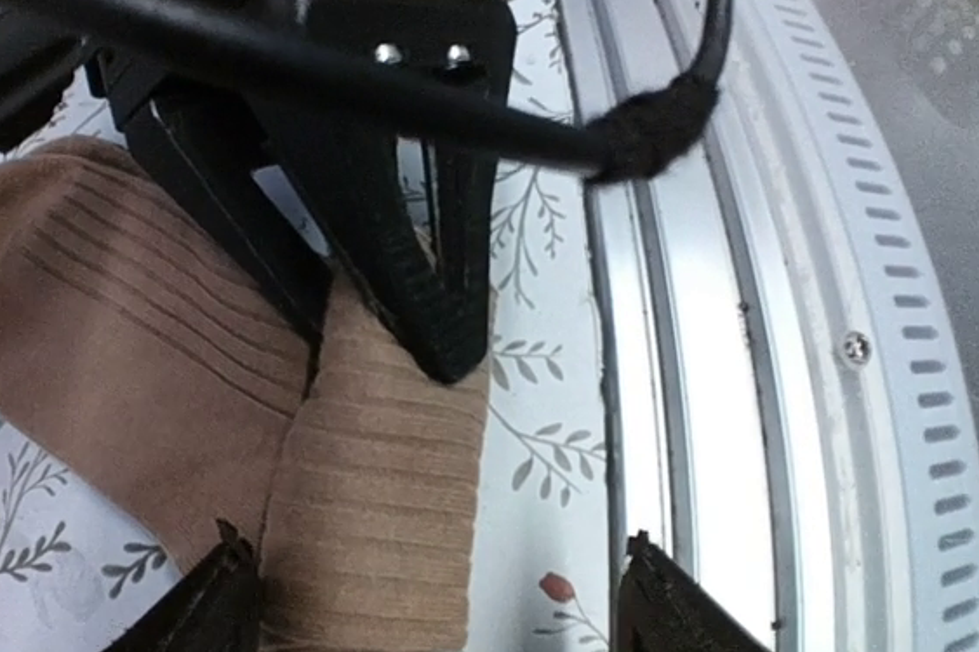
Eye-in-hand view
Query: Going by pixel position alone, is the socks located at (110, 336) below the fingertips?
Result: No.
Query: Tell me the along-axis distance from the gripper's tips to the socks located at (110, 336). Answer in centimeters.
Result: That'd be 5.5 cm.
